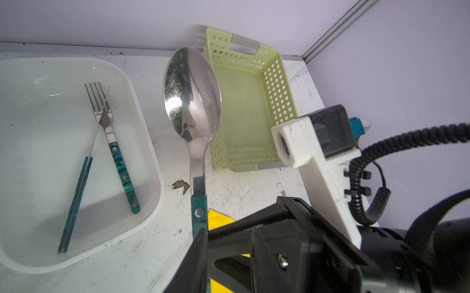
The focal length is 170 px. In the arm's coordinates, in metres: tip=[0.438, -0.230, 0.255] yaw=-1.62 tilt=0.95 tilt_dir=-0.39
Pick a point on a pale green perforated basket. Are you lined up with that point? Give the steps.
Pale green perforated basket: pixel (258, 106)
Spot straight below the gripper: (172, 227)
Offset right in the image ≈ 0.193 m
Offset up in the image ≈ 0.283 m
Image right, in the arm's axes = (cos(yaw), sin(yaw)) = (cos(-1.62), sin(-1.62)) = (-0.049, -0.999)
Image up, in the arm's axes = (-sin(yaw), cos(yaw)) = (0.999, -0.049)
Move = offset right × image right + offset up × image up = 0.193 × (-0.049, -0.999) + 0.283 × (0.999, -0.049) = (0.273, -0.207) m
New position = tip + move = (0.438, -0.230) + (0.273, -0.207) = (0.711, -0.437) m
Length of the move = √(0.273² + (-0.207)²) = 0.343 m
Lined up (within 0.02 m)? 0.343 ≥ 0.02, so no
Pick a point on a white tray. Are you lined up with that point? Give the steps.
White tray: pixel (48, 121)
Spot straight below the gripper: (172, 227)
Offset right in the image ≈ -0.201 m
Offset up in the image ≈ 0.140 m
Image right, in the arm's axes = (cos(yaw), sin(yaw)) = (cos(-1.62), sin(-1.62)) = (-0.049, -0.999)
Image up, in the arm's axes = (-sin(yaw), cos(yaw)) = (0.999, -0.049)
Move = offset right × image right + offset up × image up = -0.201 × (-0.049, -0.999) + 0.140 × (0.999, -0.049) = (0.150, 0.194) m
New position = tip + move = (0.438, -0.230) + (0.150, 0.194) = (0.588, -0.036) m
Length of the move = √(0.150² + 0.194²) = 0.245 m
Lined up (within 0.02 m)? 0.245 ≥ 0.02, so no
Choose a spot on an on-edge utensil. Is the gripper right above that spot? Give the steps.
On-edge utensil: pixel (88, 159)
Spot straight below the gripper: (172, 227)
Offset right in the image ≈ -0.137 m
Offset up in the image ≈ 0.091 m
Image right, in the arm's axes = (cos(yaw), sin(yaw)) = (cos(-1.62), sin(-1.62)) = (-0.049, -0.999)
Image up, in the arm's axes = (-sin(yaw), cos(yaw)) = (0.999, -0.049)
Move = offset right × image right + offset up × image up = -0.137 × (-0.049, -0.999) + 0.091 × (0.999, -0.049) = (0.098, 0.132) m
New position = tip + move = (0.438, -0.230) + (0.098, 0.132) = (0.536, -0.098) m
Length of the move = √(0.098² + 0.132²) = 0.164 m
Lined up (within 0.02 m)? 0.164 ≥ 0.02, so no
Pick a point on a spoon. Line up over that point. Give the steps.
Spoon: pixel (191, 90)
Spot straight below the gripper: (172, 227)
Offset right in the image ≈ -0.028 m, ignoring height (the point only appears right of the landing spot because of the viewpoint)
Offset up in the image ≈ 0.091 m
Image right, in the arm's axes = (cos(yaw), sin(yaw)) = (cos(-1.62), sin(-1.62)) = (-0.049, -0.999)
Image up, in the arm's axes = (-sin(yaw), cos(yaw)) = (0.999, -0.049)
Move = offset right × image right + offset up × image up = -0.028 × (-0.049, -0.999) + 0.091 × (0.999, -0.049) = (0.092, 0.024) m
New position = tip + move = (0.438, -0.230) + (0.092, 0.024) = (0.530, -0.206) m
Length of the move = √(0.092² + 0.024²) = 0.095 m
Lined up before the move (within 0.02 m)? 0.095 ≥ 0.02, so no
